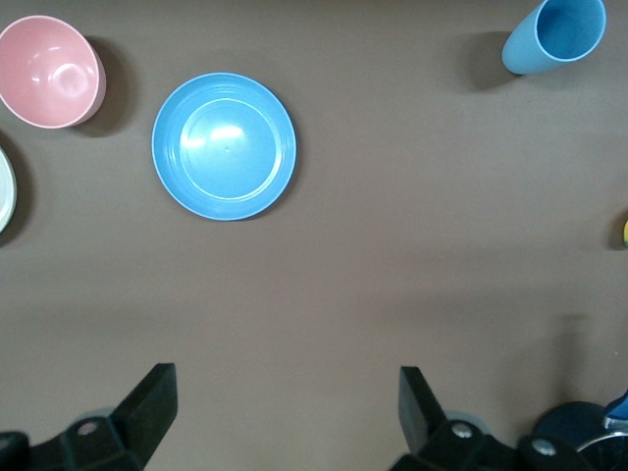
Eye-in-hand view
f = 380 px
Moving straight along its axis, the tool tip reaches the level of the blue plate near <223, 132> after 39.1 cm.
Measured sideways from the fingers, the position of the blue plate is 11.6 cm to the left.
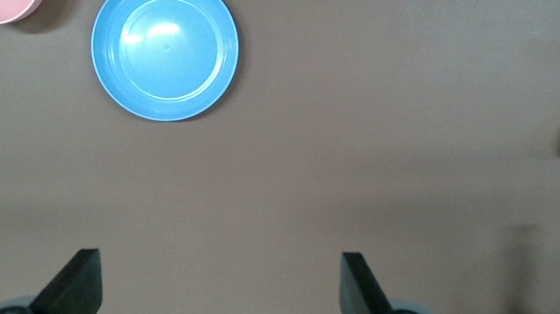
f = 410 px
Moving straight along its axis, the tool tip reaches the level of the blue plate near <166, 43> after 41.6 cm.
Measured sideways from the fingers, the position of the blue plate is 10.3 cm to the left.
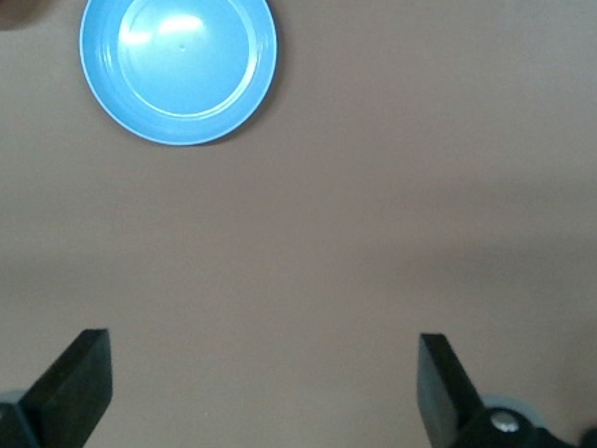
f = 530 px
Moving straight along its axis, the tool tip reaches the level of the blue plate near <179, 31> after 39.5 cm.
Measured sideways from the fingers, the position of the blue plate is 11.4 cm to the left.
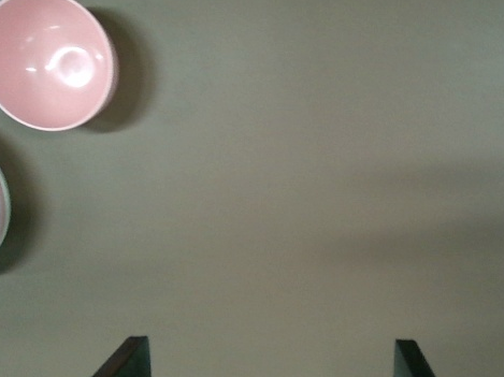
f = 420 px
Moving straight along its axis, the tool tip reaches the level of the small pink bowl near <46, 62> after 31.0 cm.
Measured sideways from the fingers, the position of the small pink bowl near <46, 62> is 26.7 cm to the left.
